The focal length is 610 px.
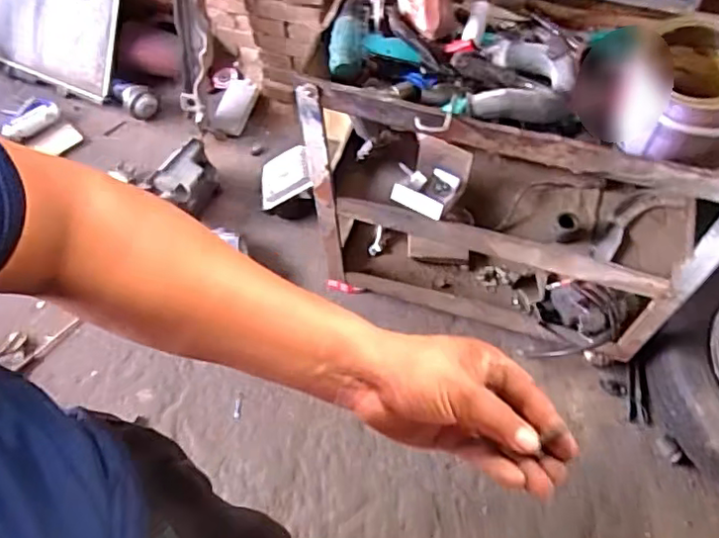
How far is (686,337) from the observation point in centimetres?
137.1

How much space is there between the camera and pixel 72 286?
16.39 inches

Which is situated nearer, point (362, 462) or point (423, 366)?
point (423, 366)

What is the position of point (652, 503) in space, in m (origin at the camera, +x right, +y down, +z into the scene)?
(0.644, 0.510, 1.376)

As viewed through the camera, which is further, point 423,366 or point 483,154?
point 483,154

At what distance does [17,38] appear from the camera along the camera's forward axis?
1.970m

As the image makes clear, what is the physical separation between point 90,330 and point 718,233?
4.693ft

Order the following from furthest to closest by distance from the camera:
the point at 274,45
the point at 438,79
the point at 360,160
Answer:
the point at 274,45, the point at 360,160, the point at 438,79

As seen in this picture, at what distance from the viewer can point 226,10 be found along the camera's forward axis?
6.127 ft

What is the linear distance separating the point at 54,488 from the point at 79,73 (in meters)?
1.845

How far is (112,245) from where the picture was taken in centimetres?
41.8

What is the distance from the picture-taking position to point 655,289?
1.160 m

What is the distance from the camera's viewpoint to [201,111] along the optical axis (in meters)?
1.843

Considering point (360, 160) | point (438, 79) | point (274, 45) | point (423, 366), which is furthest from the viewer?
point (274, 45)

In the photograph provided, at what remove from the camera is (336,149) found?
1.296 meters

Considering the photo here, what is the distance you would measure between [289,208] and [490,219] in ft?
2.204

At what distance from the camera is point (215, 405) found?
1.501m

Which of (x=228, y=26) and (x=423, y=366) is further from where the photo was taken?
(x=228, y=26)

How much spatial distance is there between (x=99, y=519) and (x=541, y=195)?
109.4 cm

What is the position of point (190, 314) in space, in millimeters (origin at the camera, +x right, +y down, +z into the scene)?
(-117, 30, 430)

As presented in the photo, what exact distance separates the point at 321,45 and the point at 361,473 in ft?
3.047

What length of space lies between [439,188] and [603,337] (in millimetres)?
524

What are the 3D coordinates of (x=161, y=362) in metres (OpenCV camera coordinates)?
(-0.496, 0.228, 1.564)
